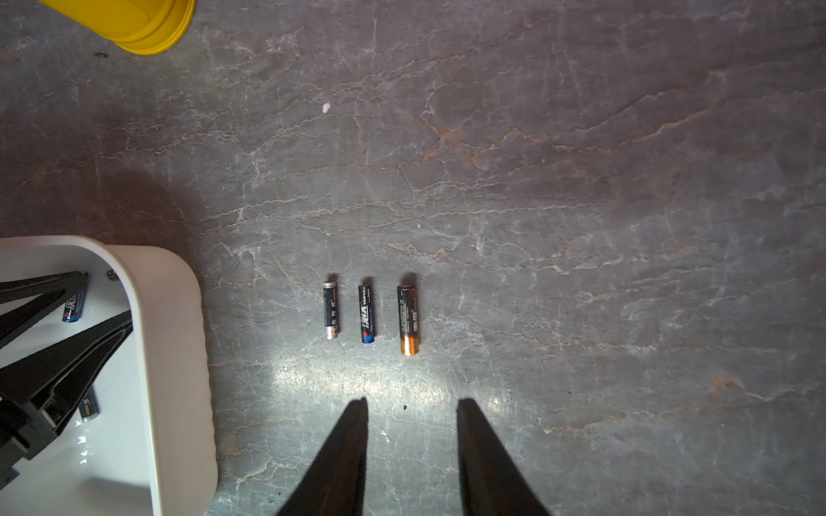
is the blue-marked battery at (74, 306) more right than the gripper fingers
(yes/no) No.
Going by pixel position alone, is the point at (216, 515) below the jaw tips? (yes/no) Yes.
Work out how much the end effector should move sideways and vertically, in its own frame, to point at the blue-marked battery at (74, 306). Left by 293 mm / down by 64 mm.
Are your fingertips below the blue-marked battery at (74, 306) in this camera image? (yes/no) Yes.
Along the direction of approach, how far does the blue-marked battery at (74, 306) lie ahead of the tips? 141 mm.
